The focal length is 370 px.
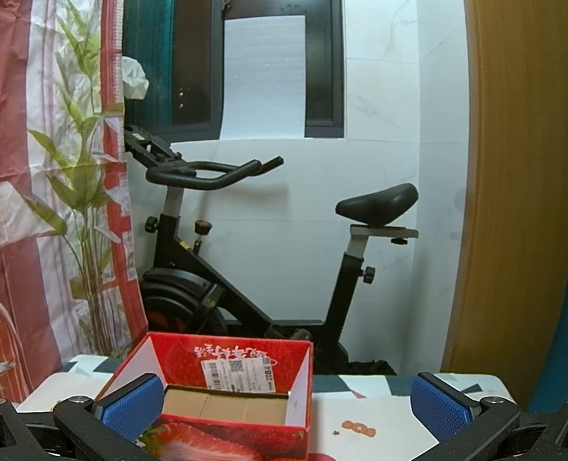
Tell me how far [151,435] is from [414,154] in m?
1.209

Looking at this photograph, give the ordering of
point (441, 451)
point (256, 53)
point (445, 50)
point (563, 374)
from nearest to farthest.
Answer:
point (441, 451) → point (563, 374) → point (445, 50) → point (256, 53)

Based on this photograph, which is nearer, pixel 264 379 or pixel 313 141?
pixel 264 379

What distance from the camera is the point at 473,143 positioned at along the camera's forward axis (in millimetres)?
727

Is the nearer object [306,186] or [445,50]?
[445,50]

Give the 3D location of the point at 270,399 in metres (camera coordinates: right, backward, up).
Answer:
(-0.025, -0.651, -0.308)

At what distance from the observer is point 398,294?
4.619 ft

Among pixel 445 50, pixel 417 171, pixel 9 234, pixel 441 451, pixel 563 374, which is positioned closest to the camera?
pixel 441 451

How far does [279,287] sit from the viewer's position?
1447mm

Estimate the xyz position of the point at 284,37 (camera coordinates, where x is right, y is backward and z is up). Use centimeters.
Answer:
(-0.1, -140.7, 78.8)

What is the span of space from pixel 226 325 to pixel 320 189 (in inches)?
22.87

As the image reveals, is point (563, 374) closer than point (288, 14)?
Yes

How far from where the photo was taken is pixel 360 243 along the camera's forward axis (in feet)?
3.621

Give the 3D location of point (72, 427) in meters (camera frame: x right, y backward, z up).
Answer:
(-0.047, -0.066, -0.041)

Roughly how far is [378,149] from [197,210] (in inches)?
27.95

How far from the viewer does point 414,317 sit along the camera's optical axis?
1.283m

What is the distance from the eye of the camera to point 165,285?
118.4cm

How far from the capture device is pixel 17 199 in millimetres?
610

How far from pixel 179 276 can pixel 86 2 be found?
0.874m

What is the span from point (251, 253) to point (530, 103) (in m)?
1.081

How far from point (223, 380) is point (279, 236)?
2.645ft

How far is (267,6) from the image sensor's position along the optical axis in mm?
1388

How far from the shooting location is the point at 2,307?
1.844ft
